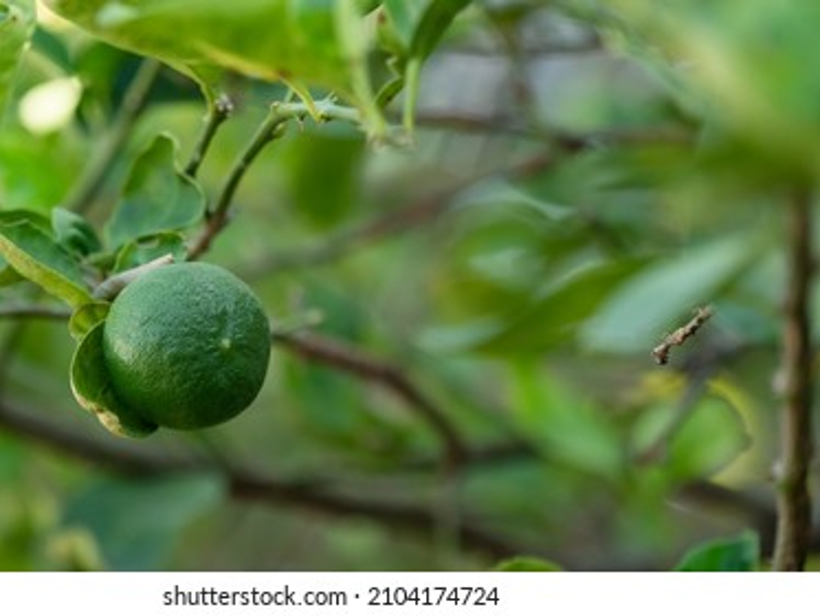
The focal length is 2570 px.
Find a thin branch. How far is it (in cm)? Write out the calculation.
Position in the image: (796, 397)
Endpoints: (792, 568), (801, 194)
Span in the image = √((801 - 792)² + (568 - 194)²) = 374 px
Real span ≈ 10.8 cm
Depth = focal length × real span / span in the image = 2570 × 10.8 / 374 = 74.2 cm
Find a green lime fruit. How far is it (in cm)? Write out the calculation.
Position in the image: (187, 346)
Endpoints: (108, 372), (267, 320)
Span in the image = √((267 - 108)² + (372 - 320)²) = 167 px
Real span ≈ 4.2 cm
Depth = focal length × real span / span in the image = 2570 × 4.2 / 167 = 64.6 cm
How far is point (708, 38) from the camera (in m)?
0.569
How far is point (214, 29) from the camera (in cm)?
58.5
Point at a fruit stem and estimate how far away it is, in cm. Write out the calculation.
Position in the image: (128, 278)
Endpoints: (95, 295), (172, 256)
Span in the image = √((172 - 95)² + (295 - 256)²) = 86 px
Real span ≈ 2.3 cm
Depth = focal length × real span / span in the image = 2570 × 2.3 / 86 = 68.7 cm
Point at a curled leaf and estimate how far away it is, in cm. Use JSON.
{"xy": [34, 254], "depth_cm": 68.3}
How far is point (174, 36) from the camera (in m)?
0.594
